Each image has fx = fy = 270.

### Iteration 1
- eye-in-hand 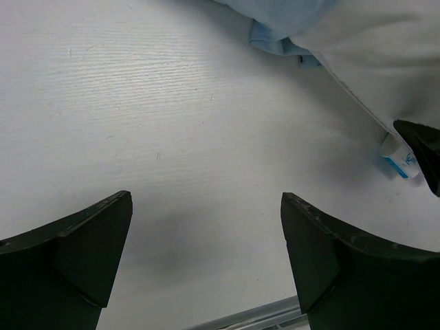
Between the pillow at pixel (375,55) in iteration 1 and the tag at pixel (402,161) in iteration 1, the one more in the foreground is the pillow.

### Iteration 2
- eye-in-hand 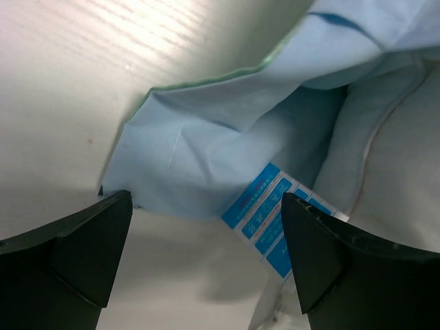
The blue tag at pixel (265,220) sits 15.7 centimeters from the camera.

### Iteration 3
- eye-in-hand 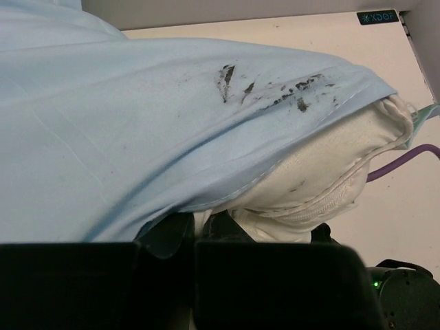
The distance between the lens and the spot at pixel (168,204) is 10.7 centimeters.
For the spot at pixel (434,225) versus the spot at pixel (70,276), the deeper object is the spot at pixel (434,225).

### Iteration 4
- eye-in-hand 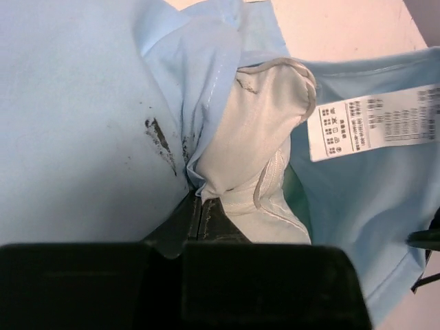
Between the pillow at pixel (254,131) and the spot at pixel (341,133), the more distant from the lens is the spot at pixel (341,133).
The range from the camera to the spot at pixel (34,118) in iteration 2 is 12.7 centimeters.
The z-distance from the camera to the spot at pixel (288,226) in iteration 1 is 13.4 centimeters.
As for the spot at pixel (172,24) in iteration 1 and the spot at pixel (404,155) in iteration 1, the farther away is the spot at pixel (404,155) in iteration 1.
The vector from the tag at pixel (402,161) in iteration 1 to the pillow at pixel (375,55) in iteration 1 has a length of 17.4 centimeters.
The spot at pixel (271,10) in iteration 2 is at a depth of 15.3 centimeters.
